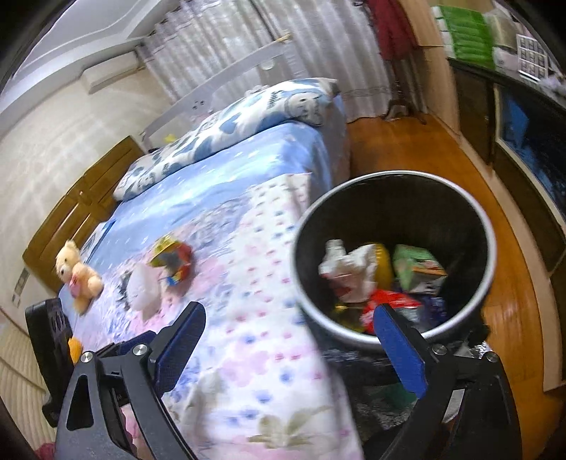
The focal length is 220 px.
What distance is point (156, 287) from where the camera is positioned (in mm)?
329

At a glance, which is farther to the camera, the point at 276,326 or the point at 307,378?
the point at 276,326

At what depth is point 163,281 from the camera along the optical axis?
0.350m

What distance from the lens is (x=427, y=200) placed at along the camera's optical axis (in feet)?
0.714

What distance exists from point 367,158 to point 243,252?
1388mm

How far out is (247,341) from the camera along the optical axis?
0.676ft

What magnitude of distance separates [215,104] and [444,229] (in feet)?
6.118

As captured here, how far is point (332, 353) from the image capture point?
16.1cm

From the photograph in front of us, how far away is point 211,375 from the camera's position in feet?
0.631

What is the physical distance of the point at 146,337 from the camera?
0.632 ft

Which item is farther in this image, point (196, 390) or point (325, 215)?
point (325, 215)

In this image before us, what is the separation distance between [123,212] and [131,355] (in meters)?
1.843

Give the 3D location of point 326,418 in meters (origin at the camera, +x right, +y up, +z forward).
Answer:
(0.031, -0.140, 0.130)

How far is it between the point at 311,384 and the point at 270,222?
8.83 inches

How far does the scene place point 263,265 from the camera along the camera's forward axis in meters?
0.268

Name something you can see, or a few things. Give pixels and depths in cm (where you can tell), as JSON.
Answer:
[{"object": "green carton", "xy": [411, 265], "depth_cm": 22.8}, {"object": "teddy bear", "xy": [76, 274]}, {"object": "white crumpled wad", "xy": [143, 292], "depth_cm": 29.2}, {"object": "wooden headboard", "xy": [70, 212]}, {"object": "wooden floor", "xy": [406, 149], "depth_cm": 128.0}]

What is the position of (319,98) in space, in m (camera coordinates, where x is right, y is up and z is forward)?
(0.122, 0.546, 0.684)

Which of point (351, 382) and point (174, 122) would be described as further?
point (174, 122)
